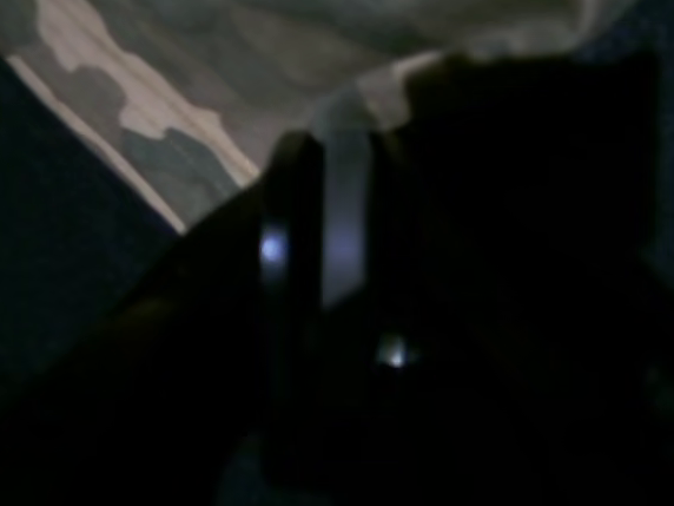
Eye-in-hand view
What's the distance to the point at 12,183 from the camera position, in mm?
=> 193 mm or so.
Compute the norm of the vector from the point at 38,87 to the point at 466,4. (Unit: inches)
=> About 5 in, straight-line.
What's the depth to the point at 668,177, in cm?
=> Looks like 10 cm.
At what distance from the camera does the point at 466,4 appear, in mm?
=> 110 mm.
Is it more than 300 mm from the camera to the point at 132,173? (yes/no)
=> no
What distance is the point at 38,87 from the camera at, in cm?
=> Somewhere near 18 cm.
